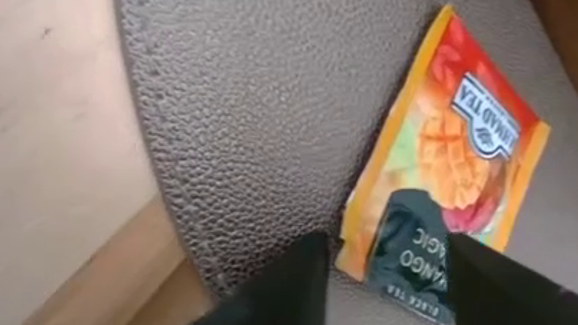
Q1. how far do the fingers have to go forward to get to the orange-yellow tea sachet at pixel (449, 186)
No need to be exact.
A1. approximately 2 cm

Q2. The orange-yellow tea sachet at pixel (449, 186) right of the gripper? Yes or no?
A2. yes

